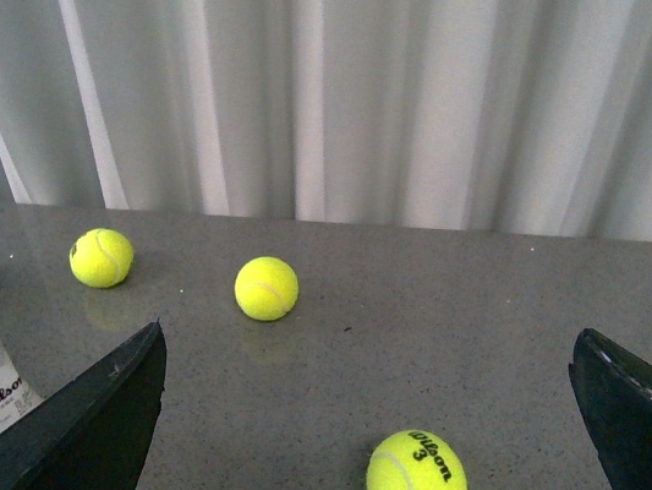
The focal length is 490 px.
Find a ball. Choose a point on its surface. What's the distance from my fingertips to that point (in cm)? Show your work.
Where the fingertips would meet: pixel (359, 339), depth ≈ 10.0 cm
Ball: pixel (416, 480), depth ≈ 30.8 cm
Forward = object depth - fingertip depth = 30.8 - 10.0 = 20.8 cm
Right of the fingertips ≈ 5.3 cm
Down from the fingertips ≈ 13.7 cm
Total distance = √(forward² + right² + down²) = √(20.8² + 5.3² + 13.7²) = 25.5 cm
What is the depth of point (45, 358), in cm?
47.5
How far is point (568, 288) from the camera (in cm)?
59.4
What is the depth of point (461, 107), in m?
0.622
